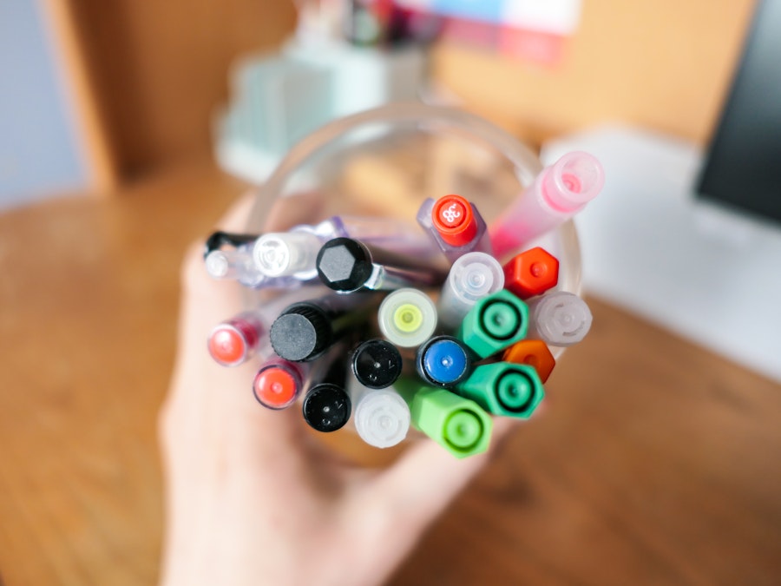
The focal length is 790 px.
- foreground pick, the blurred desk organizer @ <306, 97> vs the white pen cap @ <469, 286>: The white pen cap
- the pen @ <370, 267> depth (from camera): 0.179 m
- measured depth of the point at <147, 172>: 0.505 m
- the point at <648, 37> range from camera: 0.385 m
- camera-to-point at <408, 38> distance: 0.513 m
